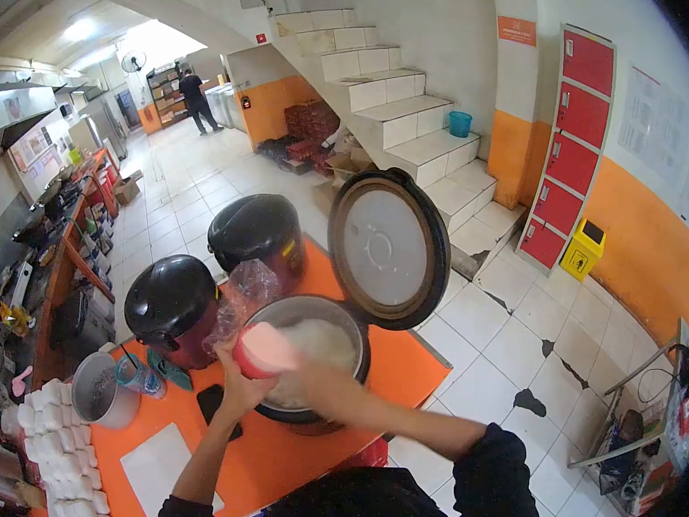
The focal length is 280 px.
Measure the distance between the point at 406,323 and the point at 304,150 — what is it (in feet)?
9.909

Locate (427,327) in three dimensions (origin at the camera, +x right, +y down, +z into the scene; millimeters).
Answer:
(525, 424, 1647)

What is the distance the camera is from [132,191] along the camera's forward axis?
10.966 feet

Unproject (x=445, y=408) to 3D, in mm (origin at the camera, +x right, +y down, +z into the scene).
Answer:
(548, 776, 1236)

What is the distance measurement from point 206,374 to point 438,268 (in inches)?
24.95

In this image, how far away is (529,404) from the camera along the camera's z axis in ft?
3.818

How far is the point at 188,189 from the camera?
324.3 centimetres

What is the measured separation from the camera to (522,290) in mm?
1746

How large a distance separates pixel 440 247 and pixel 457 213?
5.368 feet

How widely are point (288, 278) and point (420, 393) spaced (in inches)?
18.34

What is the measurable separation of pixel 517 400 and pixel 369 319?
1.408 m

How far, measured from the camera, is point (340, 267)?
54.6 cm

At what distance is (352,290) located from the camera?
1.736 feet

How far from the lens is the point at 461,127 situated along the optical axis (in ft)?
6.703

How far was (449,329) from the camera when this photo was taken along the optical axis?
5.327 feet

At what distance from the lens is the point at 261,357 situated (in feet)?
1.229

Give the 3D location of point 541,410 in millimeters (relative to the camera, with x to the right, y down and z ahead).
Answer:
(1170, 858, 1114)

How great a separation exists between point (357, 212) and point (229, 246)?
364mm
